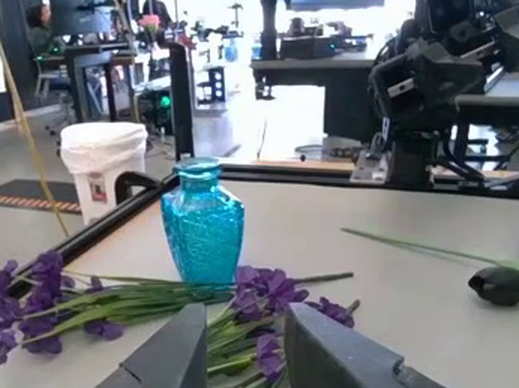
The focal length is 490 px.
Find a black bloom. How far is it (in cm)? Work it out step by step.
Position in the image: (501, 285)
Endpoints: (498, 267), (498, 304)
Apparent size = 304 - 267 = 37 px
Real size ≈ 3.3 cm
Distance = focal length · real size / apparent size = 490 · 3.3 / 37 = 43.7 cm
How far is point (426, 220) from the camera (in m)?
0.61
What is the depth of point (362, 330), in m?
0.41
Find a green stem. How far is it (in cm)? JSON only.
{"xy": [354, 232], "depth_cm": 59.2}
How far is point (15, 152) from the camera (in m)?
4.75
